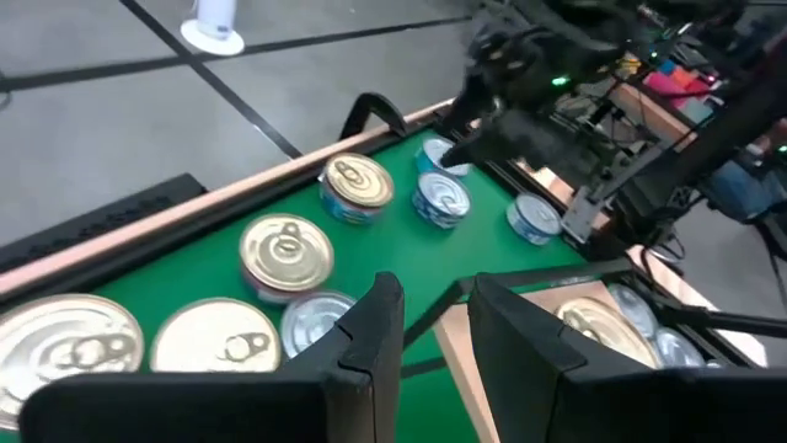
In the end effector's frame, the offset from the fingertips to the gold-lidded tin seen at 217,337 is 14.7 centimetres left, 12.7 centimetres down and 15.6 centimetres forward.
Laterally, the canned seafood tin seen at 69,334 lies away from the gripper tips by 22.7 centimetres left.
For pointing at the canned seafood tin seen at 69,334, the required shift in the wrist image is down.
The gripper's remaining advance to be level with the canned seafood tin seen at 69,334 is 12.2 centimetres.
